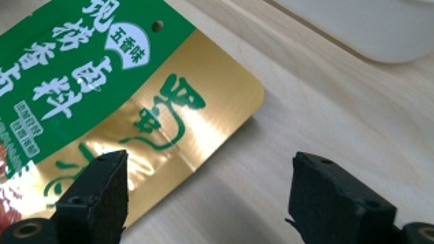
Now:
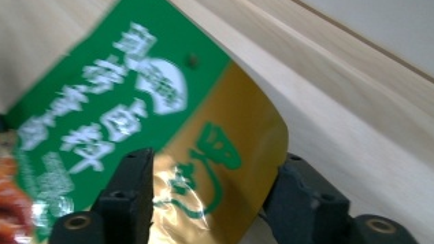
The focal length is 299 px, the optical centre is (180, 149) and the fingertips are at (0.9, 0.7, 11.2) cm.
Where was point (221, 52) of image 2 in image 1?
[186, 22]
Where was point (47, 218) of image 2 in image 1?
[19, 160]
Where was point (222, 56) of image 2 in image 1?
[187, 25]
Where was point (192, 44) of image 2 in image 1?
[157, 13]
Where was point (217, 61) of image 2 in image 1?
[182, 28]
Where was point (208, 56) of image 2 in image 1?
[173, 24]
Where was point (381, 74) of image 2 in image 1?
[300, 38]
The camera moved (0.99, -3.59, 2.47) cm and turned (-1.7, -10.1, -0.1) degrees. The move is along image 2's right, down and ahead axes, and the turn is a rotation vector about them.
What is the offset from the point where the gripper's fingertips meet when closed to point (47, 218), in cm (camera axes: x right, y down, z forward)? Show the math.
Same point in image 1: (19, 160)
Lens distortion: small
Corrected for the turn = (19, 160) rotated by (1.7, 10.1, 0.1) degrees = (82, 150)
Shift in y = 150 − 218 = -68 px
Pixels from centre = 150 − 149 = 1 px
Depth = (focal length × move down − pixels from centre × move ahead) ÷ shift = (299 × (-3.59) − 1 × 2.47) ÷ (-68) = (-1073.41 − 2.47) ÷ (-68) = -1075.88 ÷ (-68) = 15.8 cm
Right of the camera = (x − centre x) × depth ÷ focal length = (47 − 180) × 15.8 ÷ 299 = -7.0 cm
Down from the camera = (y − centre y) × depth ÷ focal length = (218 − 149) × 15.8 ÷ 299 = 3.6 cm
Offset = (right, down, depth) − fingertips = (-7.0, 3.6, 15.8) − (0.9, 0.7, 11.2) = (-7.9, 2.9, 4.6) cm
Between the fingers? no
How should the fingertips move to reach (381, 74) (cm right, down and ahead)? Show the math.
Same point in image 1: (300, 38)
Lens distortion: small
Corrected for the turn = (300, 38) rotated by (1.7, 10.1, 0.1) degrees = (369, 17)
Shift in y = 17 − 74 = -57 px
Pixels from centre = 17 − 149 = -132 px
Depth = (focal length × move down − pixels from centre × move ahead) ÷ shift = (299 × (-3.59) − (-132) × 2.47) ÷ (-57) = (-1073.41 − (-326.04)) ÷ (-57) = -747.37 ÷ (-57) = 13.1 cm
Right of the camera = (x − centre x) × depth ÷ focal length = (381 − 180) × 13.1 ÷ 299 = 8.8 cm
Down from the camera = (y − centre y) × depth ÷ focal length = (74 − 149) × 13.1 ÷ 299 = -3.3 cm
Offset = (right, down, depth) − fingertips = (8.8, -3.3, 13.1) − (0.9, 0.7, 11.2) = (7.9, -4.0, 1.9) cm
Between the fingers? no
